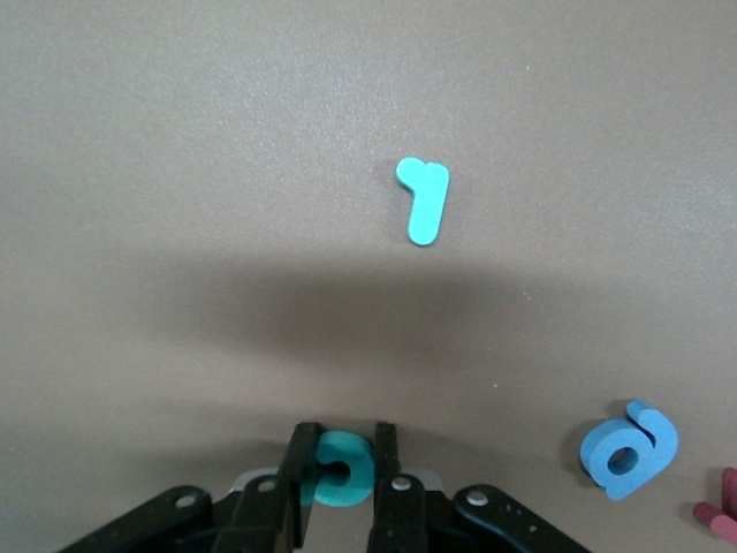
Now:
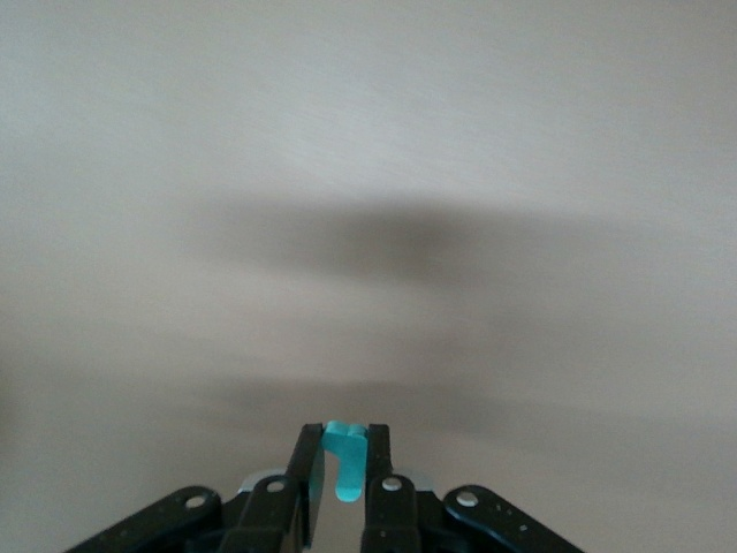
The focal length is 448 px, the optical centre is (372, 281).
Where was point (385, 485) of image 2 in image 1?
on the gripper
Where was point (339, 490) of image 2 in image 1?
moved
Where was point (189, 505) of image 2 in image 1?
on the gripper
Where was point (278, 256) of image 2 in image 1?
out of view
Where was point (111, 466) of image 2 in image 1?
out of view
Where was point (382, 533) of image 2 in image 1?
on the gripper
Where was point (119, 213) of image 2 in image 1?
out of view
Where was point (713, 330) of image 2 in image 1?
out of view
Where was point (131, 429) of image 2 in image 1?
out of view
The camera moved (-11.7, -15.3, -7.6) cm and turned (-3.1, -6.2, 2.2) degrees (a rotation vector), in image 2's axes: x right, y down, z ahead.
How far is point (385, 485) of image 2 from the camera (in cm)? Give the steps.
In image 1: it moves with the camera, so can't triangulate
Estimated depth ≈ 11.7 cm
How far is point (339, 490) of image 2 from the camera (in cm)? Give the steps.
In image 1: it moved, so can't triangulate
Estimated depth ≈ 14.9 cm
